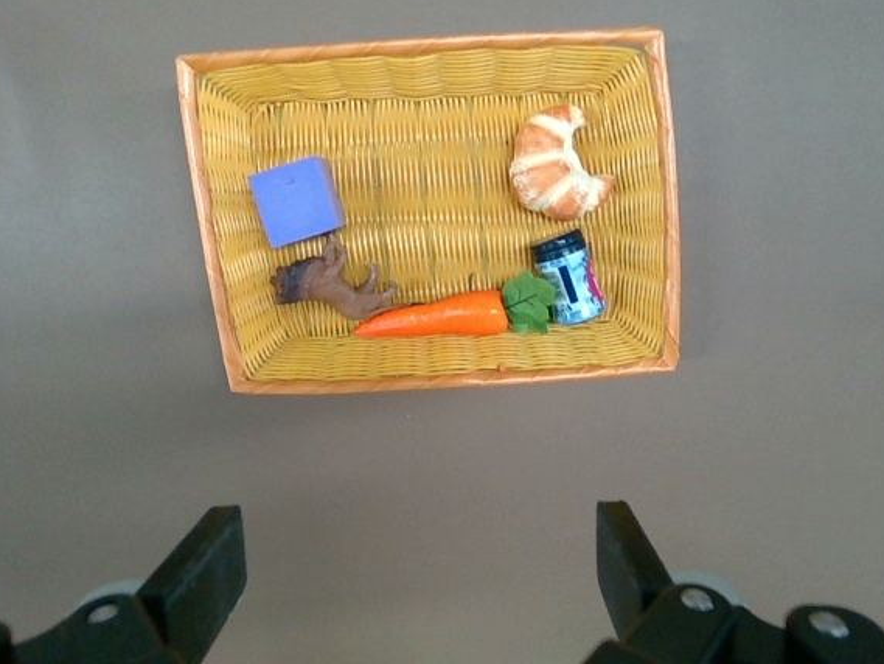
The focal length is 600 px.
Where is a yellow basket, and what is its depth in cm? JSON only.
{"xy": [415, 120], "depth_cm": 54.4}
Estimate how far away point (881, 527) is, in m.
0.600
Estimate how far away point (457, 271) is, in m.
0.564
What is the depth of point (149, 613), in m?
0.109
